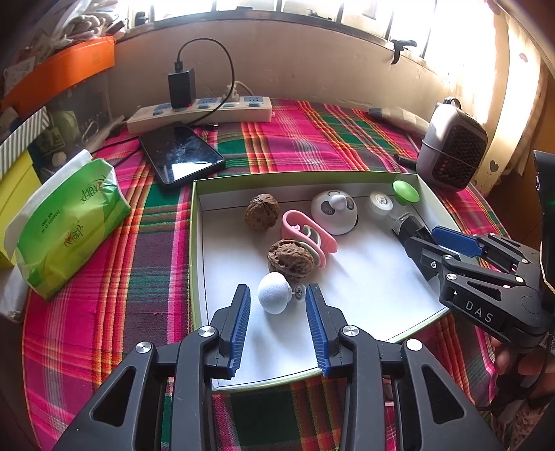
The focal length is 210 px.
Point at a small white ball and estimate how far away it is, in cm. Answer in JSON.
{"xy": [274, 292], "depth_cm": 12.0}
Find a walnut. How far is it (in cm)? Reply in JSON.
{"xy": [290, 259], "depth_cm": 13.1}
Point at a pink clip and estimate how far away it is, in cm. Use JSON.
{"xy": [305, 232], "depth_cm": 16.2}
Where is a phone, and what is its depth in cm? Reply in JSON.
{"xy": [180, 156], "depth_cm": 21.8}
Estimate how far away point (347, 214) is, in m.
0.174
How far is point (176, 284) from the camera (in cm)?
13.9
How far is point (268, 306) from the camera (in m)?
0.122
